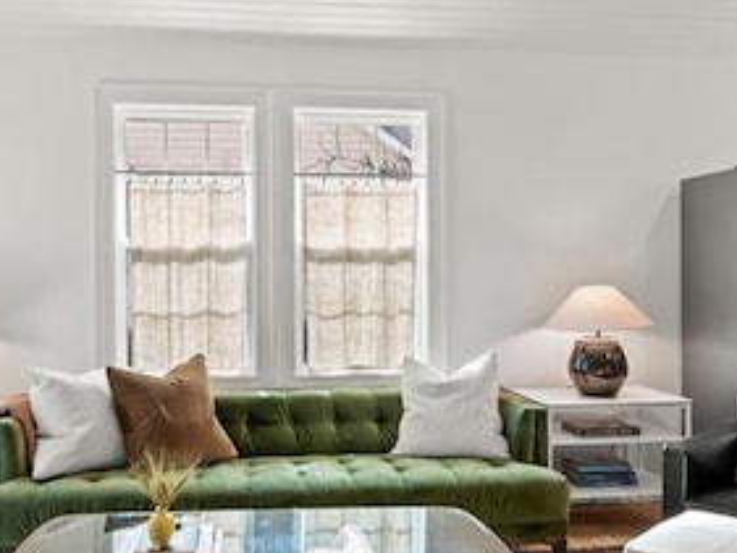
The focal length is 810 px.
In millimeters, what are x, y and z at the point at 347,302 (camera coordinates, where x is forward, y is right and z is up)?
(4296, -123, -137)

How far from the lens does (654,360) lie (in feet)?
15.0

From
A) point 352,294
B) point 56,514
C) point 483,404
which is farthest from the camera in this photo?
point 352,294

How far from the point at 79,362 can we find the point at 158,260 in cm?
64

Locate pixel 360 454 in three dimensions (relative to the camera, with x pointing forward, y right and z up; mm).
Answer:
(3708, -47, -810)

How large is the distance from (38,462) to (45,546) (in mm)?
937

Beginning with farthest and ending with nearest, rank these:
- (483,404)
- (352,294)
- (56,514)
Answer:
(352,294) > (483,404) > (56,514)

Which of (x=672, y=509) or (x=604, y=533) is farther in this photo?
(x=604, y=533)

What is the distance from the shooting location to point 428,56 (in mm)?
4297

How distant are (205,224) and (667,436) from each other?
252 centimetres

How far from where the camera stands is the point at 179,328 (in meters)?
4.14

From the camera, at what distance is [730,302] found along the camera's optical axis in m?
4.05

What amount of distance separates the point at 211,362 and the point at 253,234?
0.71 m

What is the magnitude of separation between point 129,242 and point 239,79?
1.01 m

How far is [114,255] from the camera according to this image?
4008 millimetres

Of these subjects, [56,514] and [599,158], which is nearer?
[56,514]

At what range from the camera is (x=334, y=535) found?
2.43 meters

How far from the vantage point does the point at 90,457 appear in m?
3.18

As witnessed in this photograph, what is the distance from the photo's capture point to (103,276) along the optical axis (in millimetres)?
3981

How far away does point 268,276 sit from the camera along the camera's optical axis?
415cm

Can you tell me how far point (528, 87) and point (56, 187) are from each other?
254 centimetres

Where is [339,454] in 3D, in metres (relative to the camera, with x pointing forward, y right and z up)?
(3.70, -0.14, -0.81)

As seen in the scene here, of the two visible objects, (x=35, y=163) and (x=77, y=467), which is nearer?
(x=77, y=467)
